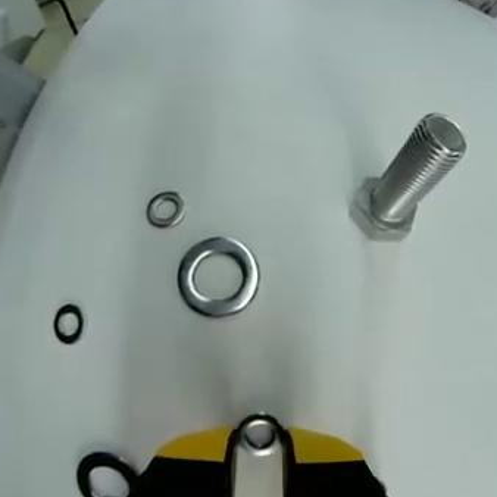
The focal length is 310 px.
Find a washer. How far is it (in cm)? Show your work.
Position in the image: (221, 244)
Endpoints: (178, 277), (259, 277)
Size in the image = 259 - 178 = 81 px
Physical size ~ 3.6 cm
Distance = focal length * physical size / size in the image = 310 * 3.6 / 81 = 13.8 cm
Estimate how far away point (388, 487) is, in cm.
11.6
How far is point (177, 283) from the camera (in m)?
0.14
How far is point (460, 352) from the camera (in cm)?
12.8
